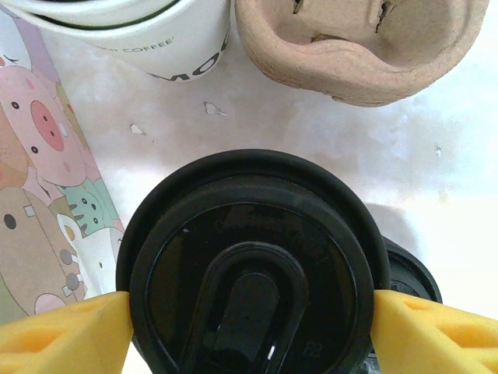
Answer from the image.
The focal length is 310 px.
- A robot computes the horizontal offset from the pulp carrier @ (x=358, y=54) to the takeout coffee @ (x=253, y=257) in image pixels, with x increasing rightward. Is that offset negative or positive?
- negative
- To put the pulp carrier @ (x=358, y=54) at the image centre by turning the camera, should the camera turn right or left?
- right
- Assuming identical actual sizes, which would cover more pixels: the pulp carrier @ (x=358, y=54) or the takeout coffee @ (x=253, y=257)?
- the takeout coffee
- If you spun the picture half a turn, which of the pulp carrier @ (x=358, y=54) or the takeout coffee @ (x=253, y=257) would sit lower in the frame?
- the pulp carrier
